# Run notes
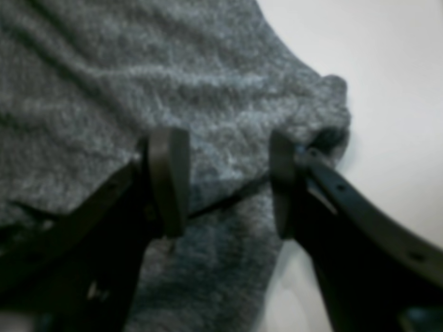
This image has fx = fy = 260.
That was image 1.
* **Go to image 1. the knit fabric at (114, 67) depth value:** 14 cm.
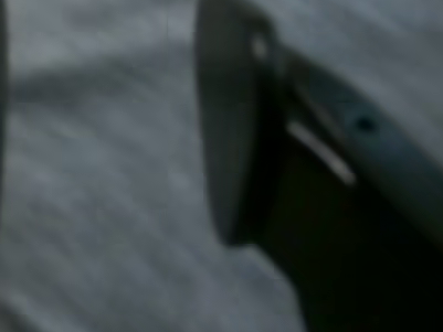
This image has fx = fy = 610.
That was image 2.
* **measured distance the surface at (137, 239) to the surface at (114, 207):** 1 cm.
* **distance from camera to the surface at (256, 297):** 19 cm.
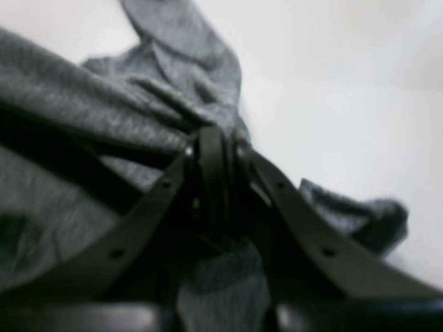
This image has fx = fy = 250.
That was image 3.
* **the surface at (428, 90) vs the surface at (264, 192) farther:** The surface at (428, 90).
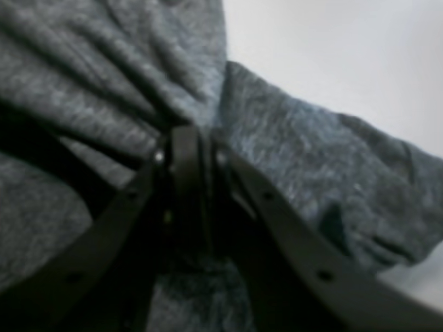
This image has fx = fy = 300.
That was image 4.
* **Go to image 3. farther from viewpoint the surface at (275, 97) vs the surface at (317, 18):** The surface at (317, 18).
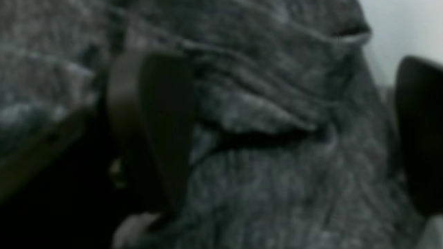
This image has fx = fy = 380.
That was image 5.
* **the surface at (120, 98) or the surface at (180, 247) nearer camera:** The surface at (120, 98).
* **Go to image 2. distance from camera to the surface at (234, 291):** 19 cm.
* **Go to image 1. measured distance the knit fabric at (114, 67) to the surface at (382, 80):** 15 cm.
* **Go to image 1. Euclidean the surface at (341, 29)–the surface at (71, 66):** 15 cm.
